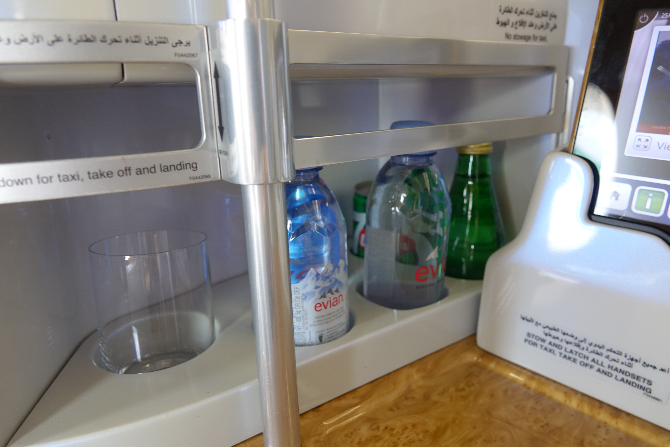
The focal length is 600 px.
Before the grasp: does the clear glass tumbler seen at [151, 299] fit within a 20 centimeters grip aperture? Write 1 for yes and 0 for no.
1
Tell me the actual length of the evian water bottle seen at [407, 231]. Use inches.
A ruler laid along the evian water bottle seen at [407, 231] would read about 6.0 inches.
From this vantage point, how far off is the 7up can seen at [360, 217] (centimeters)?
In this image, the depth of the 7up can seen at [360, 217] is roughly 60.3 centimeters.
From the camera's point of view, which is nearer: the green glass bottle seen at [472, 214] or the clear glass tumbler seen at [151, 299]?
Between the green glass bottle seen at [472, 214] and the clear glass tumbler seen at [151, 299], the lens is nearest to the clear glass tumbler.
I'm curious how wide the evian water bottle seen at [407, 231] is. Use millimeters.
A grasp on the evian water bottle seen at [407, 231] requires a jaw opening of about 68 millimeters.
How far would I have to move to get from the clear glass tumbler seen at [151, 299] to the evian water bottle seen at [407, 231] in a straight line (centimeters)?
Between the clear glass tumbler seen at [151, 299] and the evian water bottle seen at [407, 231], the distance is 20.6 centimeters.
